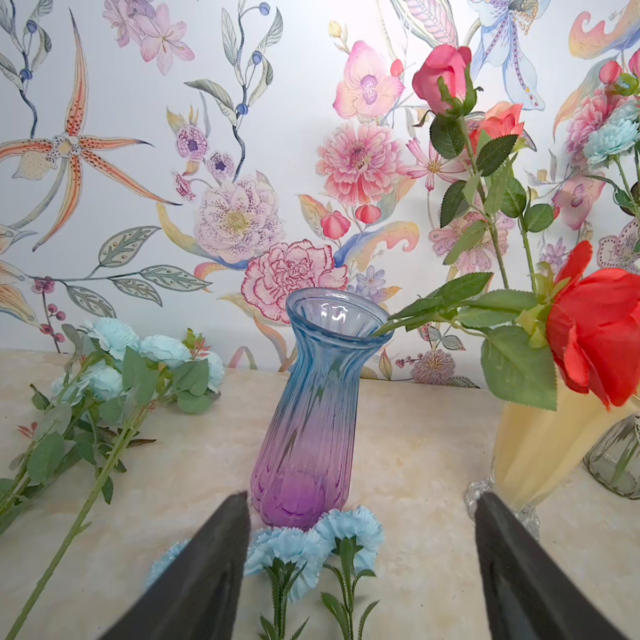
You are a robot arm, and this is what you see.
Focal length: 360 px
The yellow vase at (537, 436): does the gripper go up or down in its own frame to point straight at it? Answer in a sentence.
To aim directly at the yellow vase at (537, 436), the end effector must shift, in its own frame, down.

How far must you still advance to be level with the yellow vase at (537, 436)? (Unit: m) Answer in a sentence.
The yellow vase at (537, 436) lies ahead of the gripper tips, along the gripper axis, by 0.197 meters.

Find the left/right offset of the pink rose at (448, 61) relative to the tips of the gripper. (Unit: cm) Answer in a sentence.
The side offset from the fingertips to the pink rose at (448, 61) works out to 7.6 centimeters to the right.

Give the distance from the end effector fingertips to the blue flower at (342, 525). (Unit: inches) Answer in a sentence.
The gap between the jaw tips and the blue flower at (342, 525) is about 10.5 inches.

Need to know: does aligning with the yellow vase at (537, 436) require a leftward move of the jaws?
No.

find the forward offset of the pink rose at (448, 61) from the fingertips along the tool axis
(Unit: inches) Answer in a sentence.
The forward offset of the pink rose at (448, 61) from the gripper's fingertips along the tool axis is 12.4 inches.

